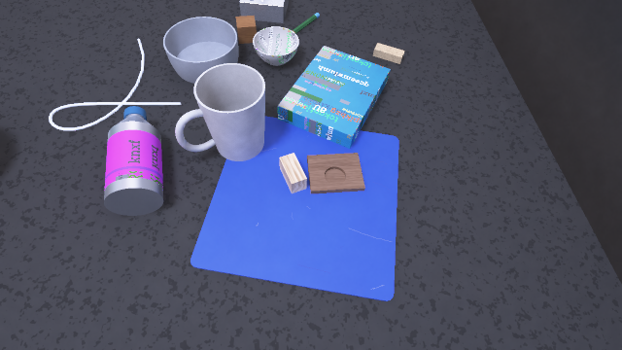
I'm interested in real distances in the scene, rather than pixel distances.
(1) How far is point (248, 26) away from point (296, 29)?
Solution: 9.9 cm
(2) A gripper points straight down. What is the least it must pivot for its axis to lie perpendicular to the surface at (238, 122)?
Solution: 86 deg
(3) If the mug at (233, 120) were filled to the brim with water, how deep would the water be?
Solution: 11.1 cm
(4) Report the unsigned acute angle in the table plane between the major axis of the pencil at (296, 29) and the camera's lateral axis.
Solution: 52 deg
